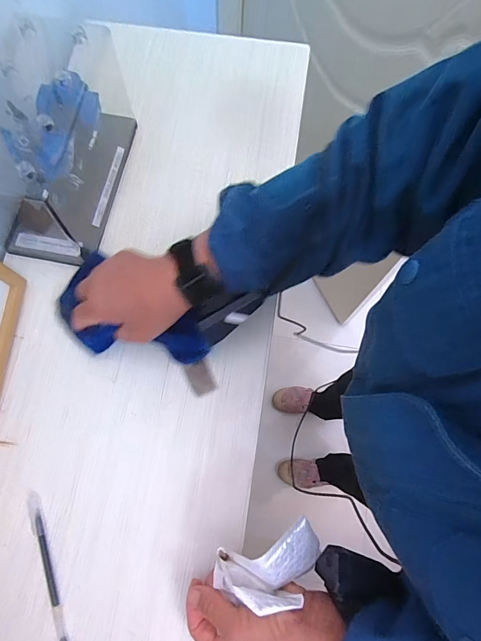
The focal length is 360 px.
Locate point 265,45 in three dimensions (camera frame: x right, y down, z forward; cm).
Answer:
(3.2, -38.6, 58.1)

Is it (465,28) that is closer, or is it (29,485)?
(29,485)

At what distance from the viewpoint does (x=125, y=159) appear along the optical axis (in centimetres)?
48.7

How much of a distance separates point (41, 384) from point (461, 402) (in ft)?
1.266

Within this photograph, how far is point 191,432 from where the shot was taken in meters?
0.370

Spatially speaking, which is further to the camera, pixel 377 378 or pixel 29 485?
pixel 29 485

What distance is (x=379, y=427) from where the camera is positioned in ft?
0.838

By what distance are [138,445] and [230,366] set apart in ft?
0.424

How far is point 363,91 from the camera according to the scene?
844 mm

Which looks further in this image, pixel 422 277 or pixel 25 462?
pixel 25 462

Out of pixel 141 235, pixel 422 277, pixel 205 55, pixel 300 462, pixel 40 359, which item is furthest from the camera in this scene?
pixel 300 462

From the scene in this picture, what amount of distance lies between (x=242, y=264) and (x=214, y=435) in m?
0.181

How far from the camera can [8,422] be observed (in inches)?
14.39

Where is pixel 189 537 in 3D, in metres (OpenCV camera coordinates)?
(-0.051, 0.212, 0.325)

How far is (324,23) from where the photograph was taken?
86.6 cm

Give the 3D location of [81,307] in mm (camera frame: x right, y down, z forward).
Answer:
(-158, -11, 354)

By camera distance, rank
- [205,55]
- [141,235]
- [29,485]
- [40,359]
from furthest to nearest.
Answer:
[205,55]
[141,235]
[40,359]
[29,485]

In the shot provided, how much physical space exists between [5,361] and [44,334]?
0.174ft

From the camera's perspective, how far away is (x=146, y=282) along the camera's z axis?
320mm

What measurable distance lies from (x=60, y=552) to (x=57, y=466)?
8.2cm

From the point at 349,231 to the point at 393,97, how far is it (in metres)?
0.092

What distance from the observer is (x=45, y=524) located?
326 mm

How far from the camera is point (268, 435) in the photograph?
1206 mm
